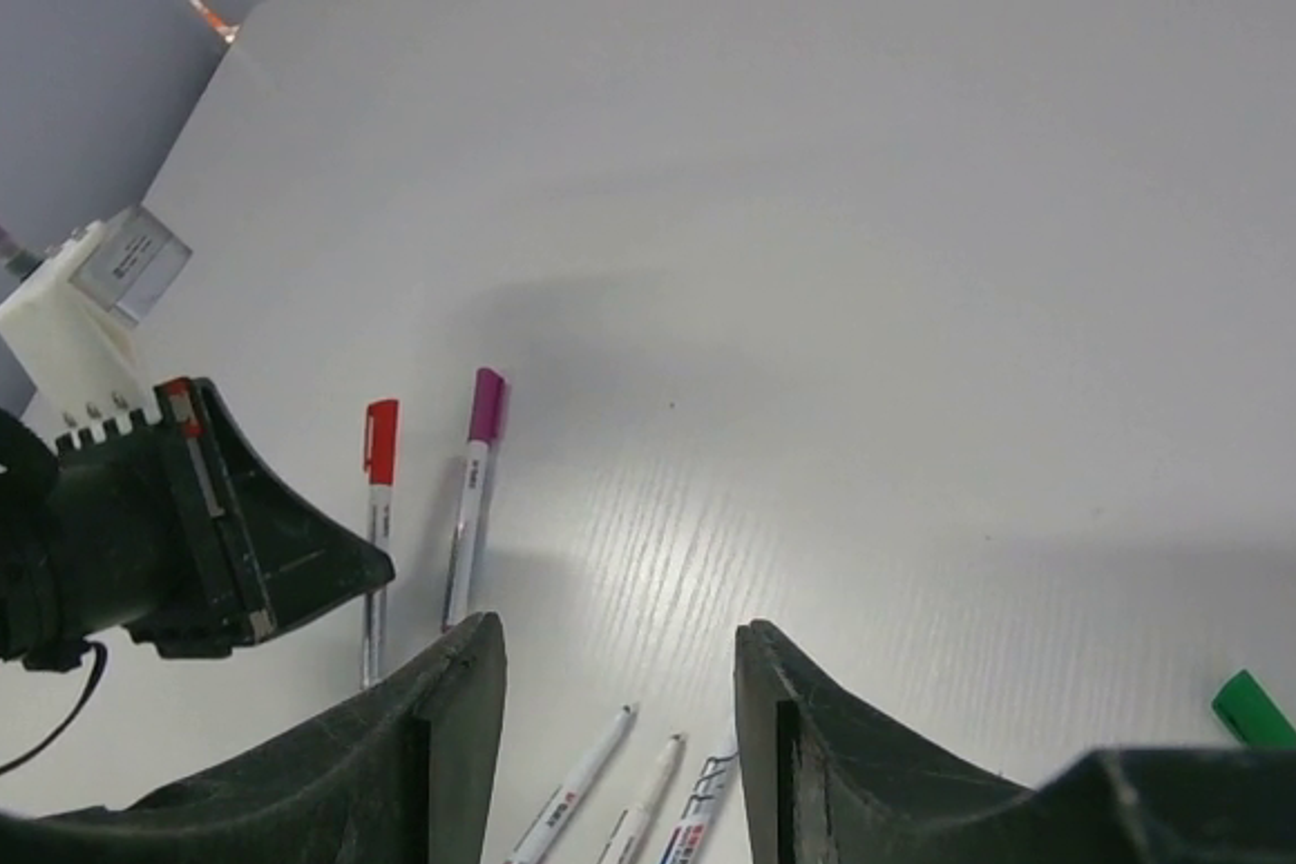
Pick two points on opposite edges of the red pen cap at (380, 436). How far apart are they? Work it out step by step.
Actual span ≈ 4.2 cm
Edge pixels: (378, 482), (383, 400)
Span in the image = sqrt((383 - 378)^2 + (482 - 400)^2) = 82 px
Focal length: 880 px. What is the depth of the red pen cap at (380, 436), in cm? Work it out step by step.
Distance = focal length * actual span / span in the image = 880 * 4.2 / 82 = 45.1 cm
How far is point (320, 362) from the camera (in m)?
0.504
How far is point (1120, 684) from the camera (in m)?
0.285
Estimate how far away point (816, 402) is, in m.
0.369
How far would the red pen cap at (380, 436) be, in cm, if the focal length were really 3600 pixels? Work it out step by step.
Distance = focal length * actual span / span in the image = 3600 * 4.2 / 82 = 184.4 cm
